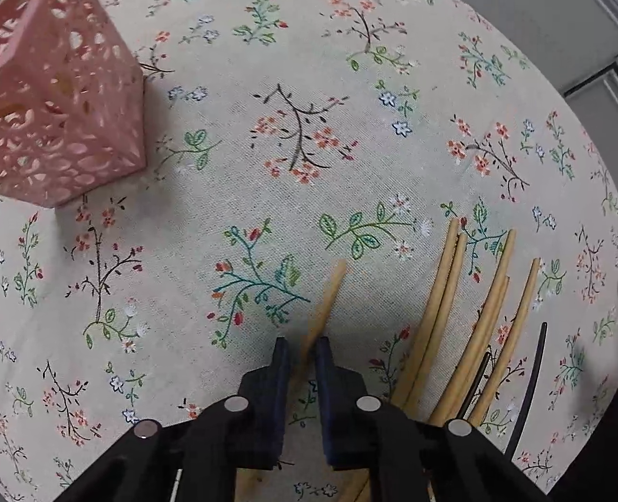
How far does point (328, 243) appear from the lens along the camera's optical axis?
127 millimetres

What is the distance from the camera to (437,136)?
5.32 inches

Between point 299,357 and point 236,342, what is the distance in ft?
0.09

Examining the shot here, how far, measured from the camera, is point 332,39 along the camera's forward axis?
0.452 ft

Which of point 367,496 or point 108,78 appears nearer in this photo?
point 108,78

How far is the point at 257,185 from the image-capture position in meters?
0.13

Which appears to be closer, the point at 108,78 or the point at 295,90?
the point at 108,78

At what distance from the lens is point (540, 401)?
127 mm

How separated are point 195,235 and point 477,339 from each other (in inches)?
5.72

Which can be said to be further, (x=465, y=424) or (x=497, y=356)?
(x=497, y=356)

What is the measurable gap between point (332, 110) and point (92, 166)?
0.12 m

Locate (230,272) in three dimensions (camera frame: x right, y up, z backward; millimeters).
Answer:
(-34, -9, -124)

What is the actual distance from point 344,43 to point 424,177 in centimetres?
9.1

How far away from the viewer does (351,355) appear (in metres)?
0.12

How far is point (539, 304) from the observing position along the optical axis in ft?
0.43

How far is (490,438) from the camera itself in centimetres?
12.3

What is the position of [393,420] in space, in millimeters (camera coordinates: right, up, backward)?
(23, -46, -68)

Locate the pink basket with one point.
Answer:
(45, 119)
